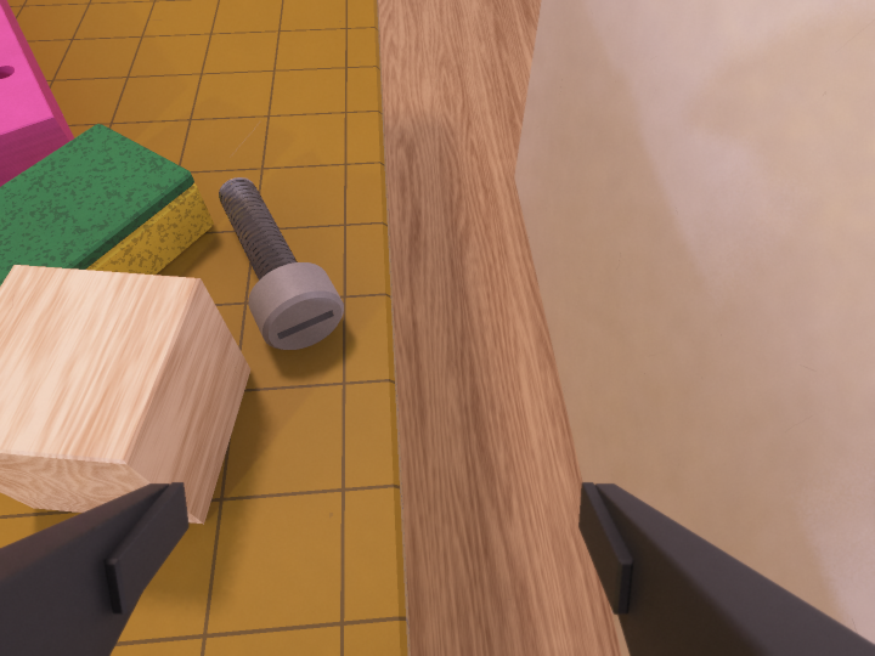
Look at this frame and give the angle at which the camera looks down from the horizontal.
~57°
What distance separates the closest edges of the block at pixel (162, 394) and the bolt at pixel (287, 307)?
~0.009 meters
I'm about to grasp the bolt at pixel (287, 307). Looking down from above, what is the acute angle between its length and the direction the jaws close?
~61°
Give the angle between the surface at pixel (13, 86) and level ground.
~0°
